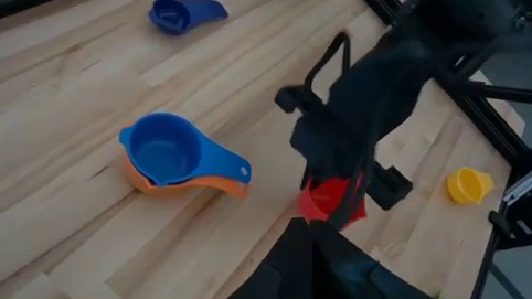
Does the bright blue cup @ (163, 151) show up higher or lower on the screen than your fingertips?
Higher
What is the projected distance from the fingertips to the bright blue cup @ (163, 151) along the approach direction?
Around 28.1 cm
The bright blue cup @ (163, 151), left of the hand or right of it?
Left
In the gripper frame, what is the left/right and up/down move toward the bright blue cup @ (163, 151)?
13.8 cm left; 5.1 cm down
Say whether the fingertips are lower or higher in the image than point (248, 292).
Higher
